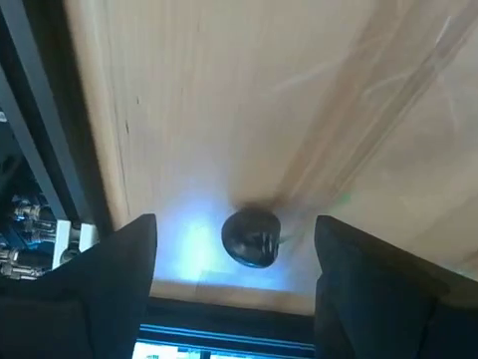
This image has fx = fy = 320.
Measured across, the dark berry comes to 2.4 cm.
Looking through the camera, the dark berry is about 12.4 cm away.
